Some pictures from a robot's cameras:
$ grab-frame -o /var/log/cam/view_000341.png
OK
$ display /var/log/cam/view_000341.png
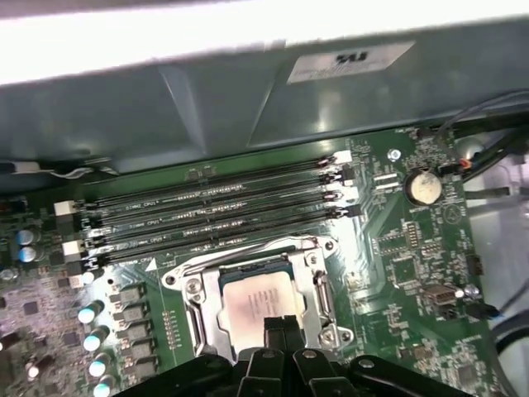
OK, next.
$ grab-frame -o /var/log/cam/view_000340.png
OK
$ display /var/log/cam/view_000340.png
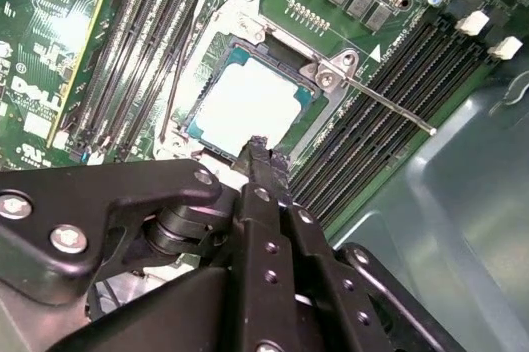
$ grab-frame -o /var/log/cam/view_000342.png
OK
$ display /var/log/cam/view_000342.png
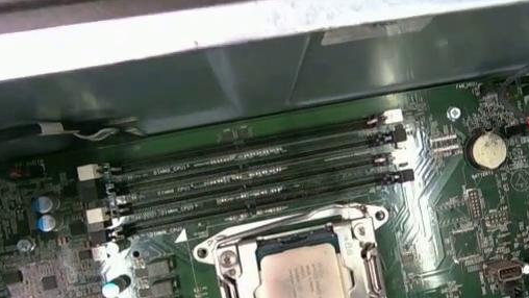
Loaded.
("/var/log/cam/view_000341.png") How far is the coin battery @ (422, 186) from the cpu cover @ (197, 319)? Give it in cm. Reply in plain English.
A string stretched from the coin battery @ (422, 186) to the cpu cover @ (197, 319) would measure 15.4 centimetres.
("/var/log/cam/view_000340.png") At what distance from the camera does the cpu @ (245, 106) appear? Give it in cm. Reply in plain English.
Seen from the camera, the cpu @ (245, 106) lies at a depth of 19.7 centimetres.
